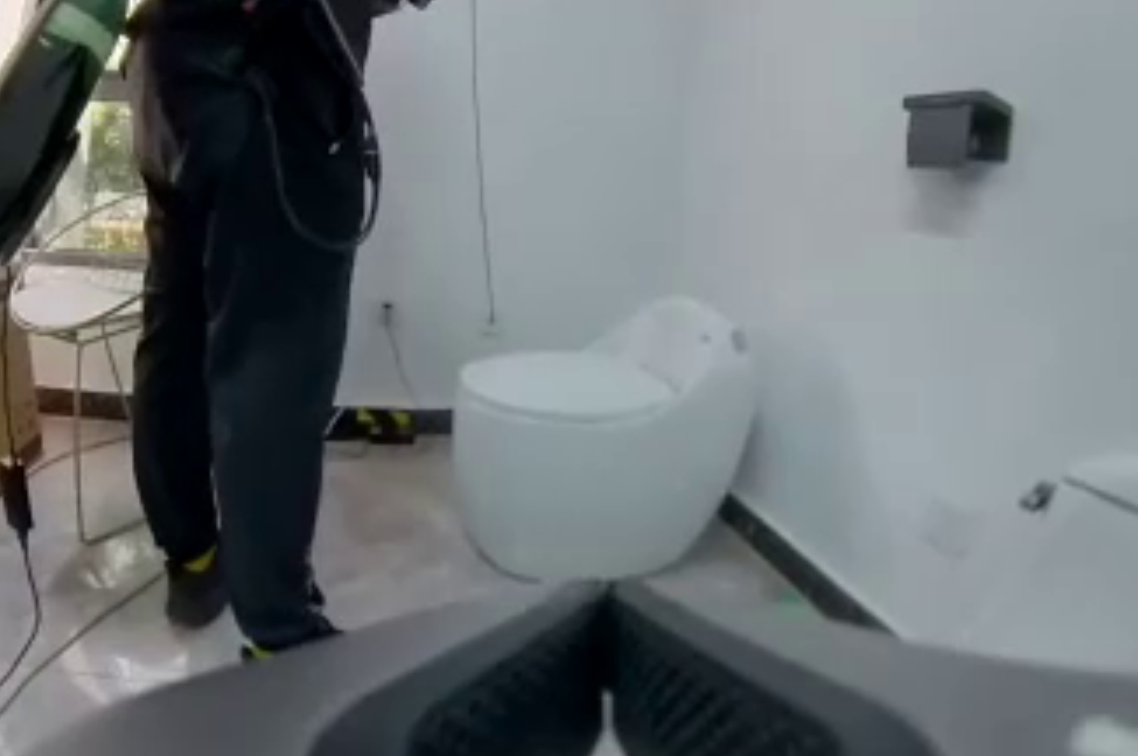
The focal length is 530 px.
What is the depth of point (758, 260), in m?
1.420
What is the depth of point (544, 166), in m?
1.678
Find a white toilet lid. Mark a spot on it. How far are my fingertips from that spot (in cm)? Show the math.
Where the fingertips would meet: at (624, 561), depth ≈ 11.0 cm
White toilet lid: at (561, 386), depth ≈ 108.3 cm
Forward = object depth - fingertip depth = 108.3 - 11.0 = 97.3 cm
Right of the fingertips ≈ -6.3 cm
Down from the fingertips ≈ 8.7 cm
Distance = sqrt(forward^2 + right^2 + down^2) = sqrt(97.3^2 + (-6.3)^2 + 8.7^2) = 97.9 cm
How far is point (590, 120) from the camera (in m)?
1.687
